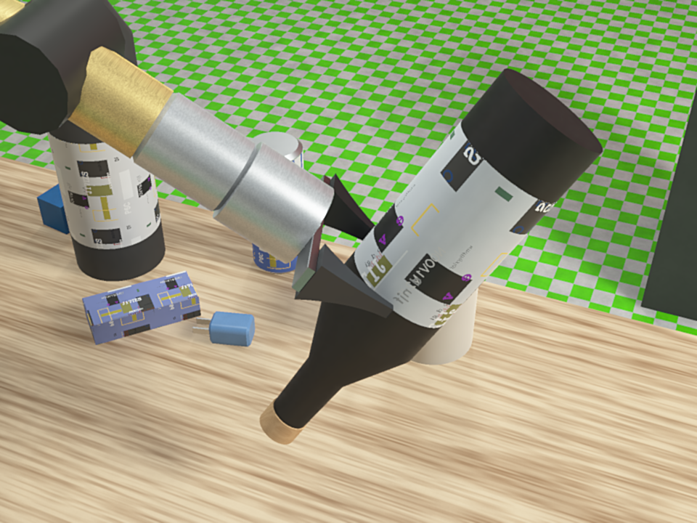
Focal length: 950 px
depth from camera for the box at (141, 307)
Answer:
85.0 centimeters.
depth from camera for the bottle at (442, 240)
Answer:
56.4 centimeters.
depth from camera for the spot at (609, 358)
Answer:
83.5 centimeters.
